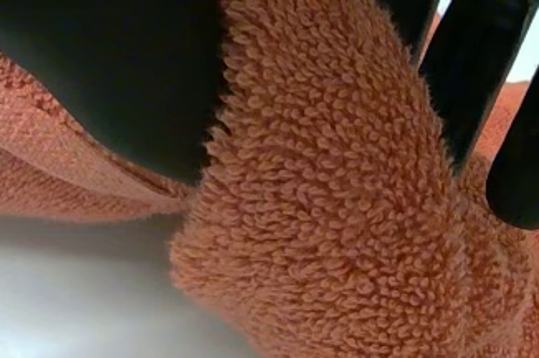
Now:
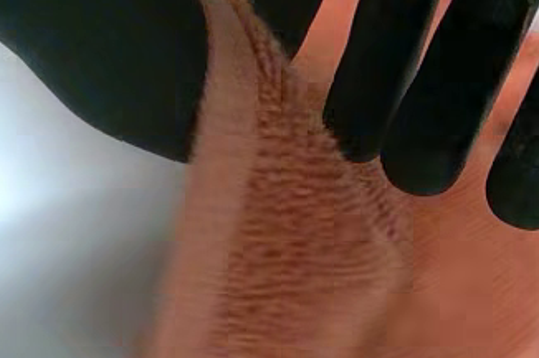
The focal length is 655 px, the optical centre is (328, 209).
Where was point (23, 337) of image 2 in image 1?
out of view
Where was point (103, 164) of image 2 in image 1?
out of view
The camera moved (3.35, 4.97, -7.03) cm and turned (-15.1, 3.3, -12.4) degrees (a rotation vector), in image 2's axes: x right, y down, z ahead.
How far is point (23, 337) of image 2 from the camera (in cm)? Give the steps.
Match in image 1: out of view, so can't triangulate
Estimated depth ~ 19.4 cm
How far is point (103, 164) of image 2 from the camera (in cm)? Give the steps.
Match in image 1: out of view, so can't triangulate
Estimated depth ~ 22.2 cm
